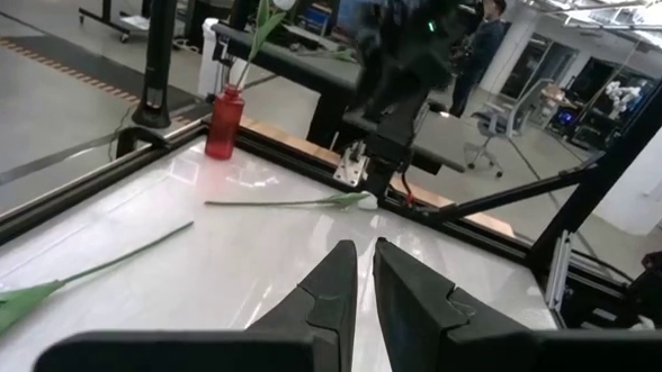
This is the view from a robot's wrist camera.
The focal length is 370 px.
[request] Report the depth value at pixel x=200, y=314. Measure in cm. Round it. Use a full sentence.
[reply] Measured from the camera, pixel x=200, y=314 is 39 cm away.
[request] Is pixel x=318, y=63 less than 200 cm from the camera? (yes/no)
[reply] yes
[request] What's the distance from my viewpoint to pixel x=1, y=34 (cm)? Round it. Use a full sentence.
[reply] The camera sees pixel x=1, y=34 at a depth of 291 cm.
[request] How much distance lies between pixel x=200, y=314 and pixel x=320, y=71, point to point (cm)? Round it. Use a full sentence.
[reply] The real-world distance between pixel x=200, y=314 and pixel x=320, y=71 is approximately 73 cm.
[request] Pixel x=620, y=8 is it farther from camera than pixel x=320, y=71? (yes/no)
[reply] yes
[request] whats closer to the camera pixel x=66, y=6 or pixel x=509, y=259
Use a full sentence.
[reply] Between pixel x=509, y=259 and pixel x=66, y=6, the nearer to the camera turns out to be pixel x=509, y=259.
